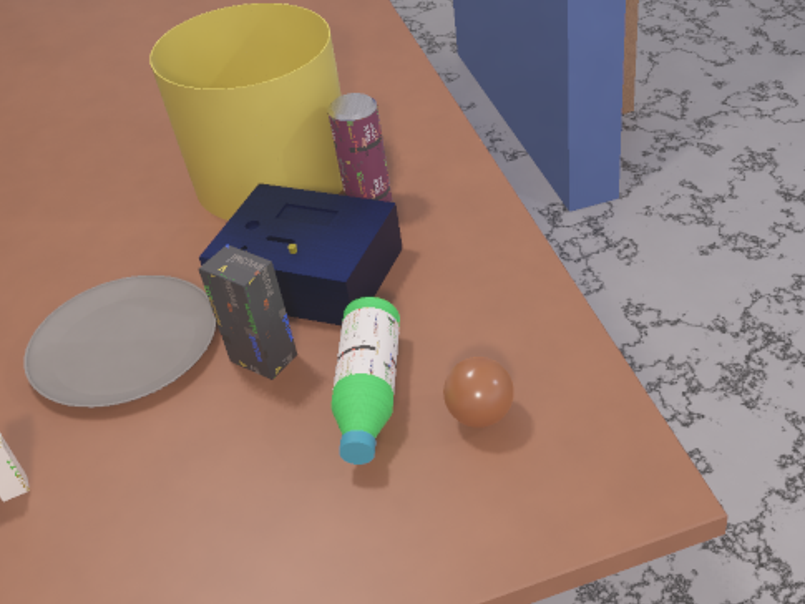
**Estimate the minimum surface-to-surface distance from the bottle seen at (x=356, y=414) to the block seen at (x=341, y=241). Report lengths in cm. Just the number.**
1.5

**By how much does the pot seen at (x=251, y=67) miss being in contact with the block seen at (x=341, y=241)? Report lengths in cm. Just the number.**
0.8

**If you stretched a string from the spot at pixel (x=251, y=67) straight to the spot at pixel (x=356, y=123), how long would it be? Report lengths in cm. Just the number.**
24.4

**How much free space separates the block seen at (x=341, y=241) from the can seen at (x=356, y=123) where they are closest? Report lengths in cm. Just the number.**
3.8

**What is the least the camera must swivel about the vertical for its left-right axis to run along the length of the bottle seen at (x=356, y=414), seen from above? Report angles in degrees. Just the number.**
87

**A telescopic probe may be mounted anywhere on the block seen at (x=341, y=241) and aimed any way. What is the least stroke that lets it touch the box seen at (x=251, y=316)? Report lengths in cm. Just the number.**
3.7

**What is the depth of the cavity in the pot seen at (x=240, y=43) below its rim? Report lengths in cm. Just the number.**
17.0

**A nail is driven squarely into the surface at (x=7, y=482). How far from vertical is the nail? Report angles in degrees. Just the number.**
90

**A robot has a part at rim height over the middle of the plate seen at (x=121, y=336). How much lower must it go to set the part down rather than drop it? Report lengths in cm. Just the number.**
1.0

